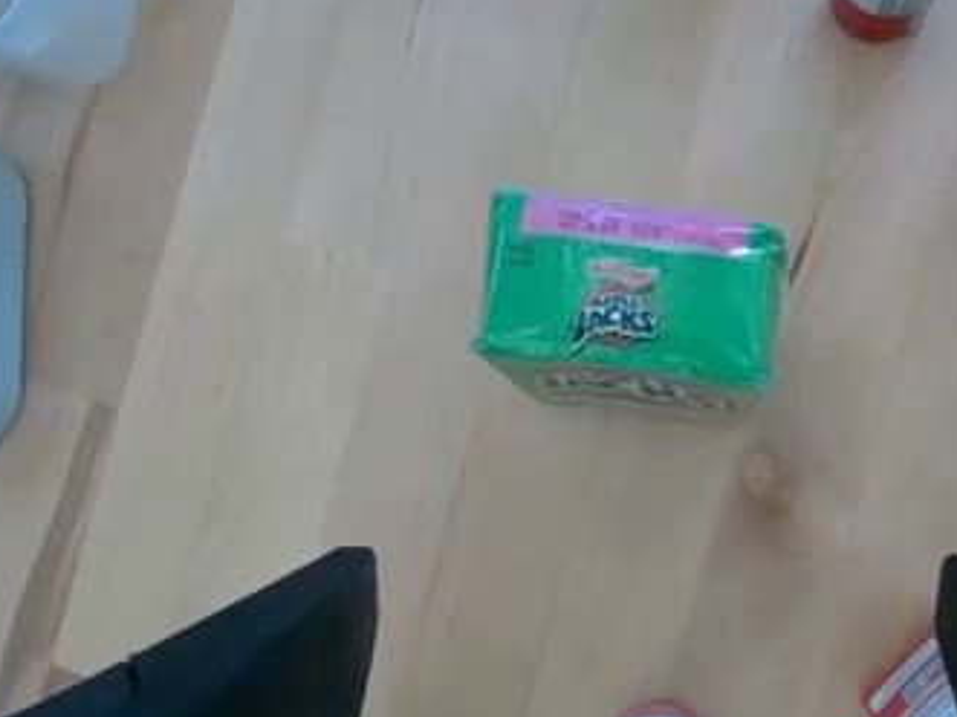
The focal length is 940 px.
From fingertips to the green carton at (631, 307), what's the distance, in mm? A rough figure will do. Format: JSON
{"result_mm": 118}
